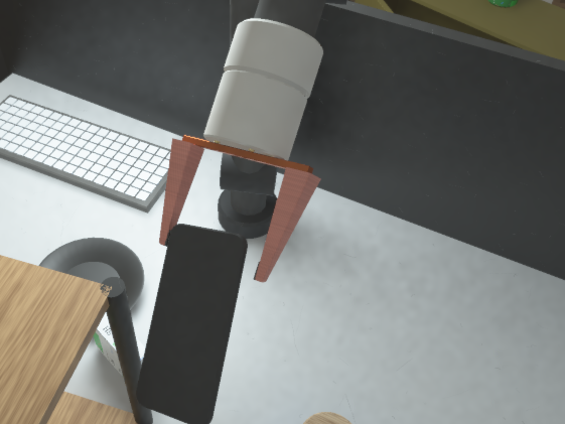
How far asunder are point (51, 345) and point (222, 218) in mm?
454

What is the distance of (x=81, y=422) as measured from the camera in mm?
700

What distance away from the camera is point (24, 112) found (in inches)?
40.71

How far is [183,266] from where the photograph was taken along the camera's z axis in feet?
1.68

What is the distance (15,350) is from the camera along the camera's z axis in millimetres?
462

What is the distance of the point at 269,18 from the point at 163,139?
0.58m

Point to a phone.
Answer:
[191, 323]

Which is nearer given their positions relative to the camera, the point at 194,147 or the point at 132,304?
the point at 194,147

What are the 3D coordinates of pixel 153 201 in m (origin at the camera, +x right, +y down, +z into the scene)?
(-0.198, -0.015, 0.933)

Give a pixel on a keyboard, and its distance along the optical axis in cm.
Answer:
(74, 151), 98.1 cm

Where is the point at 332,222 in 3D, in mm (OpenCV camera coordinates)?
(76, 15, 947)

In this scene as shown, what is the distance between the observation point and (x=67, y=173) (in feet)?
3.12

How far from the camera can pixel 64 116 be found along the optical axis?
1035 millimetres

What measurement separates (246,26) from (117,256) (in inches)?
18.75

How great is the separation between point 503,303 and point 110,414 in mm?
543

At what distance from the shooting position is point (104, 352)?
0.76m

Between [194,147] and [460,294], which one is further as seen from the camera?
[460,294]

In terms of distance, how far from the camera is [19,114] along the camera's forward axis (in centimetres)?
103.0
